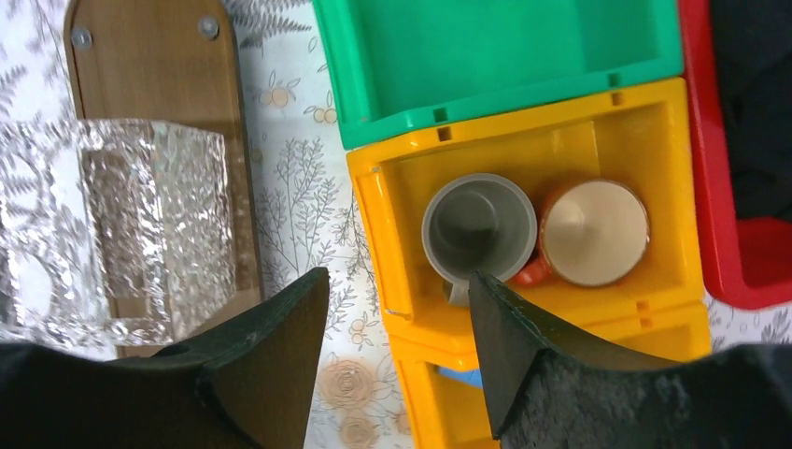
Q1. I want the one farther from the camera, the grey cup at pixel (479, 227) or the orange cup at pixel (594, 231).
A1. the grey cup

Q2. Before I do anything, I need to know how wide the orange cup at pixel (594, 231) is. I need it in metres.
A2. 0.063 m

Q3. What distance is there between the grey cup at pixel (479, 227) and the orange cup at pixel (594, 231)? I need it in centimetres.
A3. 7.2 cm

